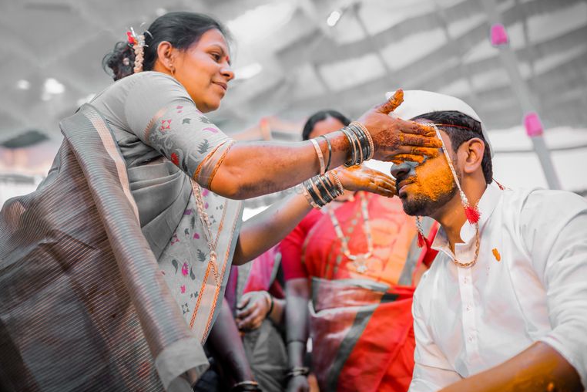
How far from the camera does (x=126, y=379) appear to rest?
1508 mm

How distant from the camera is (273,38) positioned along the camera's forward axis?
6416 mm

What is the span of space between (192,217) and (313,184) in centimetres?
49

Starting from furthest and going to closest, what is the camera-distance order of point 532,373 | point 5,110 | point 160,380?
point 5,110, point 160,380, point 532,373

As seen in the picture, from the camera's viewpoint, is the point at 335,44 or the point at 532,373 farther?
the point at 335,44

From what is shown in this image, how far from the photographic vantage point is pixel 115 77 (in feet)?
7.51

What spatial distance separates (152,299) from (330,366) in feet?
4.46

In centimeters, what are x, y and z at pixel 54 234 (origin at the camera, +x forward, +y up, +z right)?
(160, -11, -69)

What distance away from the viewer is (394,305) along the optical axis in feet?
8.29

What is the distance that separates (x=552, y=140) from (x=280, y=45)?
321 cm

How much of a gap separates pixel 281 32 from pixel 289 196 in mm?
4615

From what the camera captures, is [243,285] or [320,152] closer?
[320,152]

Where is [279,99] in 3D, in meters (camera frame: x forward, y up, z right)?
(6.63, 1.16, -0.17)

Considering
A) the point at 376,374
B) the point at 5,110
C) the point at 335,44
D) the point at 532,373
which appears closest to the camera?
the point at 532,373

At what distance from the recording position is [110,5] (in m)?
5.57

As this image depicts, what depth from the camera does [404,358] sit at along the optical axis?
2.43m

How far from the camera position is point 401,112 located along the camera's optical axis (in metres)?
1.95

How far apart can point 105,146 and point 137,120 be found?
0.13 metres

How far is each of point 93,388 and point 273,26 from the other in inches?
214

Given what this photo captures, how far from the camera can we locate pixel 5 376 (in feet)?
4.99

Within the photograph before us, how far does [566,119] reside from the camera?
6.26 m

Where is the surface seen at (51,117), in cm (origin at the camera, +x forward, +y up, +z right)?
(573, 81, -252)

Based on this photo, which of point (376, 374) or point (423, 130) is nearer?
point (423, 130)
